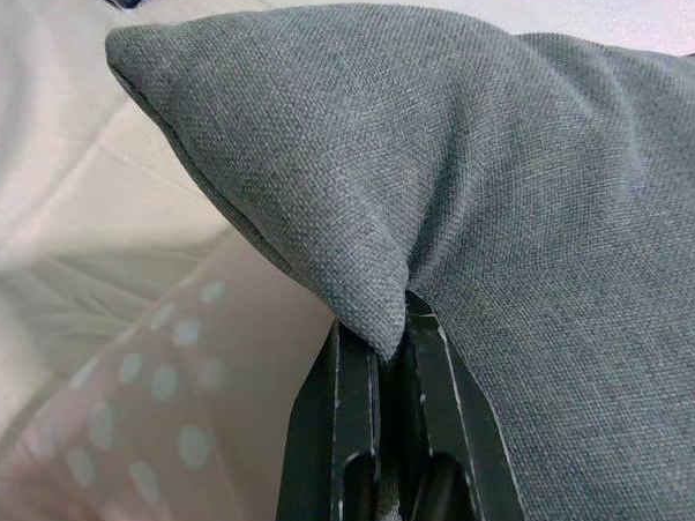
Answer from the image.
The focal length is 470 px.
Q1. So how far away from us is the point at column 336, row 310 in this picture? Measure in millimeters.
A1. ~79 mm

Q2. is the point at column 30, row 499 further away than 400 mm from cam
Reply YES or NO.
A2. NO

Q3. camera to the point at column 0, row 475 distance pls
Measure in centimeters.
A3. ~22.9 cm

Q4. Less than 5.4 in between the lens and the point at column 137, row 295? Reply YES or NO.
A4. NO

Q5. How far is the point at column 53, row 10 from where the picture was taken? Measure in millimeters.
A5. ~517 mm

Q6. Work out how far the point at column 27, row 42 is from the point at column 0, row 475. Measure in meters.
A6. ~0.424 m

